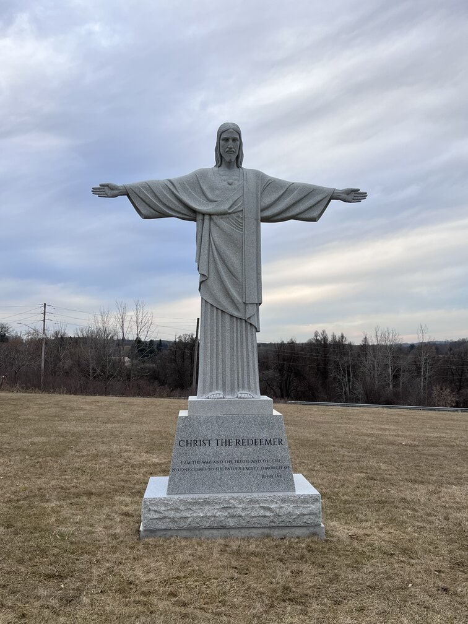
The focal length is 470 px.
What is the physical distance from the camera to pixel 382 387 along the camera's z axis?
143 feet

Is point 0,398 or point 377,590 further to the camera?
point 0,398

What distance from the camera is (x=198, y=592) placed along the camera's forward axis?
3.55m

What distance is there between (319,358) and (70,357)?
25144mm

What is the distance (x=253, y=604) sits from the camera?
338 centimetres

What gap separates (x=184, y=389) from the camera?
146ft

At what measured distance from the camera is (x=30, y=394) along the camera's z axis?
2195cm

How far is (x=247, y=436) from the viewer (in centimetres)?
491

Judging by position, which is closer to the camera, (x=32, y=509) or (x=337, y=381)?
(x=32, y=509)

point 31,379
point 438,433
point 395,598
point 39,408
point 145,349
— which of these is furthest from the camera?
point 145,349

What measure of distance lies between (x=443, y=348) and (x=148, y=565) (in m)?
57.8

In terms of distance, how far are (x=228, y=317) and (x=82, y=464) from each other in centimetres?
445

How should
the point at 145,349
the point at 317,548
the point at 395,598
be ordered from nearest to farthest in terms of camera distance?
the point at 395,598
the point at 317,548
the point at 145,349

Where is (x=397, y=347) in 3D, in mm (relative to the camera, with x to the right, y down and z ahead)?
(17181, 3749, 50000)

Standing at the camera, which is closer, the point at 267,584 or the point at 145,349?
the point at 267,584

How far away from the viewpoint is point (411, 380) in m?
47.9

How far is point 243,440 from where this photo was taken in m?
4.91

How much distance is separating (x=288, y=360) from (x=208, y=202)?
44.5 metres

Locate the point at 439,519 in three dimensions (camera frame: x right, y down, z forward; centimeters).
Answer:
(235, 238, 544)

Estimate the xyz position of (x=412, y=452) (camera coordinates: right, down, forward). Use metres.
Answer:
(3.81, 2.99, 10.12)

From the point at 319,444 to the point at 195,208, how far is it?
7.20 meters

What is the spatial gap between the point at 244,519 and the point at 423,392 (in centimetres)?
4237

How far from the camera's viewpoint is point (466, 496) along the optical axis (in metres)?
6.47
